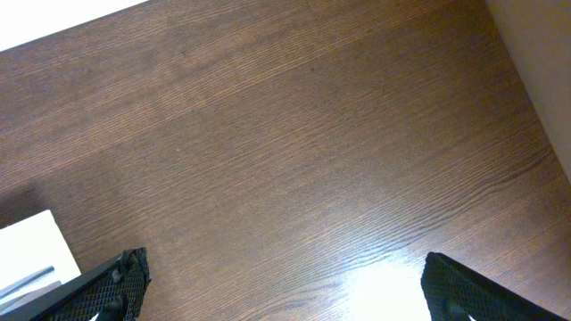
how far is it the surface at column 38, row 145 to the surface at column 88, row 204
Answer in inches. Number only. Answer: 3.5
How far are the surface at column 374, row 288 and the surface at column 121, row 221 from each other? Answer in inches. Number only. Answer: 12.6
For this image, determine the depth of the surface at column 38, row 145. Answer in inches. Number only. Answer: 12.9
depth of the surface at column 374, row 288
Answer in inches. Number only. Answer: 14.5
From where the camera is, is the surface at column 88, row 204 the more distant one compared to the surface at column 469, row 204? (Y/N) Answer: N.
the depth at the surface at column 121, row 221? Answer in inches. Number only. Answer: 13.2
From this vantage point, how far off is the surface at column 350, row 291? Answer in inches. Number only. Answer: 14.3
